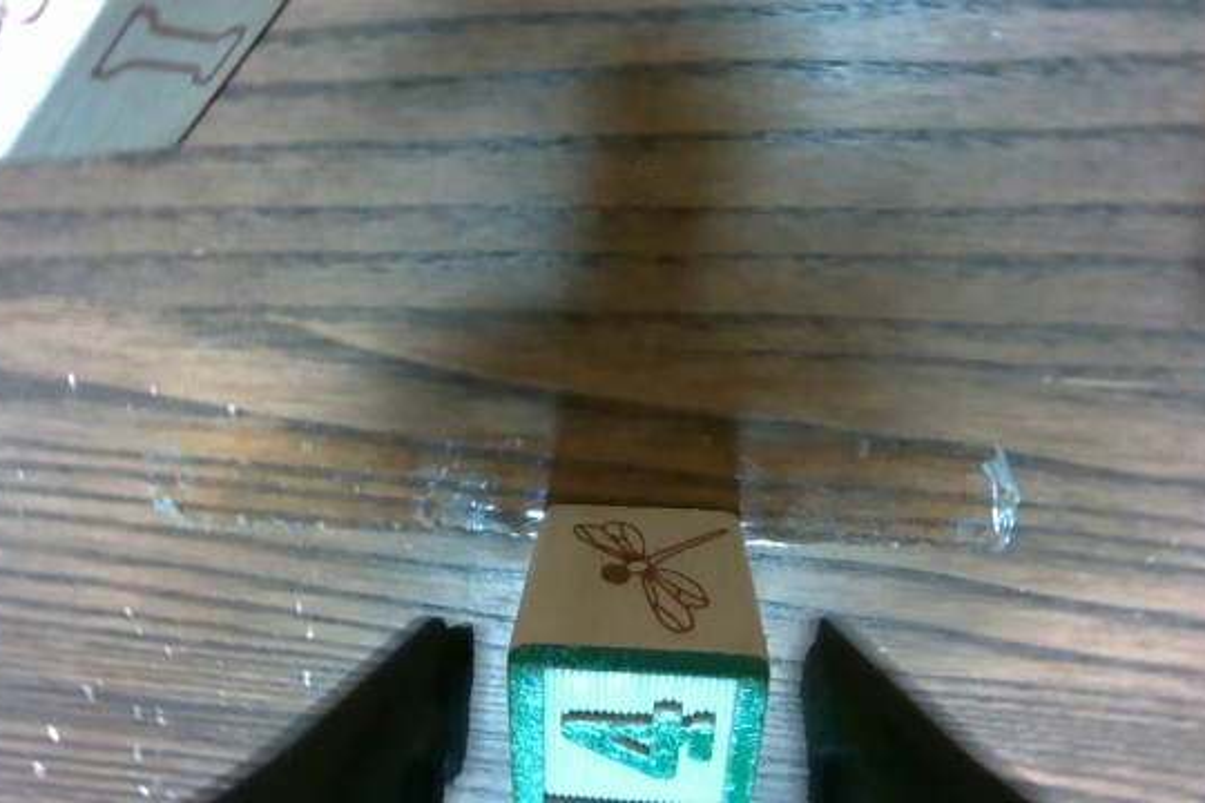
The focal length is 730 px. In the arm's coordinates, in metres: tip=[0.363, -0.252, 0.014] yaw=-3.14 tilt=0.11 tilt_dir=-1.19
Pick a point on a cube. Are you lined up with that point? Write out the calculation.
Cube: pixel (637, 645)
Where the gripper would land: (604, 660)
Offset right in the image: about 0.004 m
Offset up in the image: about 0.011 m
Image right, in the arm's axes = (cos(yaw), sin(yaw)) = (cos(-3.14), sin(-3.14)) = (-1.000, -0.002)
Image up, in the arm's axes = (-sin(yaw), cos(yaw)) = (0.002, -1.000)
Move = offset right * image right + offset up * image up = 0.004 * (-1.000, -0.002) + 0.011 * (0.002, -1.000) = (-0.004, -0.011) m
Goal = tip + move = (0.363, -0.252) + (-0.004, -0.011) = (0.359, -0.263) m
Length of the move = sqrt((-0.004)^2 + (-0.011)^2) = 0.012 m
Lined up (within 0.02 m)? 0.012 < 0.02, so yes
